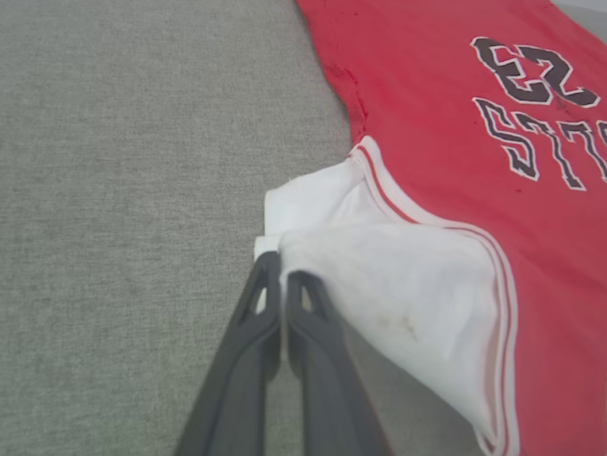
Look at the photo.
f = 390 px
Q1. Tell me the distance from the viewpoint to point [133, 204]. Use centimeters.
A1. Approximately 17.7 cm.

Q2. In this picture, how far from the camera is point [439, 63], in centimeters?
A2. Maybe 29.1 cm.

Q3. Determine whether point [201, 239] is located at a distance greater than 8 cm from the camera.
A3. Yep.

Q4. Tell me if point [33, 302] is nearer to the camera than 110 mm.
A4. Nope.

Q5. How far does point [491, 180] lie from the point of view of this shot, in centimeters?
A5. It's about 22.7 cm away.

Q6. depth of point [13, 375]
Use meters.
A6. Roughly 0.134 m from the viewpoint.

